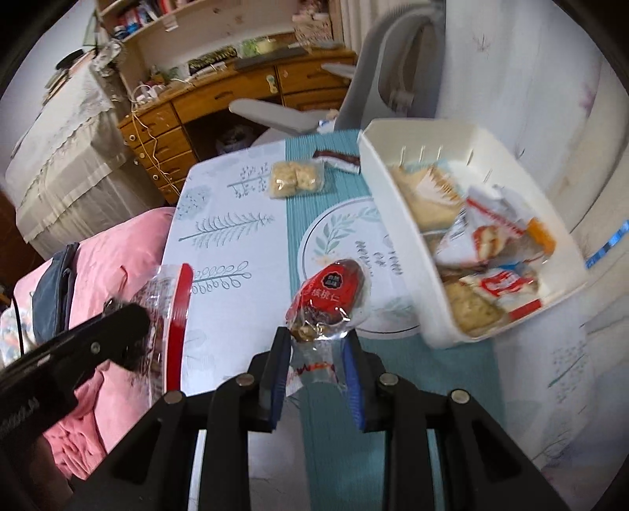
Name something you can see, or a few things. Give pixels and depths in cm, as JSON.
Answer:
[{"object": "teal runner", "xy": [326, 220], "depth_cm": 32.5}, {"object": "dark red-brown packet", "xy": [338, 159], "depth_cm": 36.6}, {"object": "pale rice-cake packet", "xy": [297, 179], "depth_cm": 34.1}, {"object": "red walnut-date snack packet", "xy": [330, 293], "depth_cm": 11.6}, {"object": "white snack basket", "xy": [397, 204], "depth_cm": 22.6}]

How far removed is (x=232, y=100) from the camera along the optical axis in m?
0.83

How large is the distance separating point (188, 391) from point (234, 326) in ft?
0.34

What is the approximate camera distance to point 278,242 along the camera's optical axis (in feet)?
1.04

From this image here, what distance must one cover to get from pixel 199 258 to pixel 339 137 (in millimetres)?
345

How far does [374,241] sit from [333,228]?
0.06 metres

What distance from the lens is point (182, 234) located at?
34.9 centimetres

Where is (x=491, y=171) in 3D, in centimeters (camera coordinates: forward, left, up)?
(30.9, -30.4, 17.3)

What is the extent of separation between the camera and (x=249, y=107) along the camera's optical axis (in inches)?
17.80

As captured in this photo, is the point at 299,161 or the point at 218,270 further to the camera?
the point at 299,161

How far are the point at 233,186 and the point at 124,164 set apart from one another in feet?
3.75

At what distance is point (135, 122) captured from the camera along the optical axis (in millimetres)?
744

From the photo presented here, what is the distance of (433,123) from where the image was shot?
29.8 cm

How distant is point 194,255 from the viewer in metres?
0.32

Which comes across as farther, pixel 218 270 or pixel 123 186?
pixel 123 186

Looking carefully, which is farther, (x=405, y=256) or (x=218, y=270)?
(x=218, y=270)

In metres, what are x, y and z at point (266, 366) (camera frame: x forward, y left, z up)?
(0.086, 0.019, -0.037)

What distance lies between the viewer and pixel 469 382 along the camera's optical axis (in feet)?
0.67
